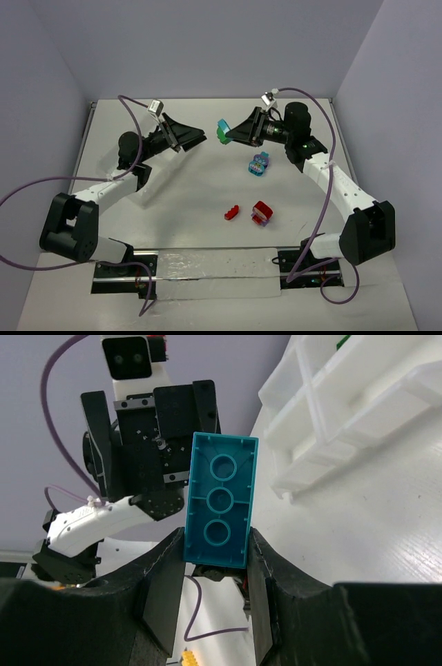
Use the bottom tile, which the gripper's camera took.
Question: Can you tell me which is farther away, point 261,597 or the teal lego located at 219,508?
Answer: the teal lego located at 219,508

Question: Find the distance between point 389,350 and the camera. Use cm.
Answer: 38.1 centimetres

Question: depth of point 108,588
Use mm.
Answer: 67 millimetres

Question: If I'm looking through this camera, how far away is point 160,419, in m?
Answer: 0.262 metres

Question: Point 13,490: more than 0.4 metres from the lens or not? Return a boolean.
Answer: true

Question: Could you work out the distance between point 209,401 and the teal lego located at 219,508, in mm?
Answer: 163 millimetres

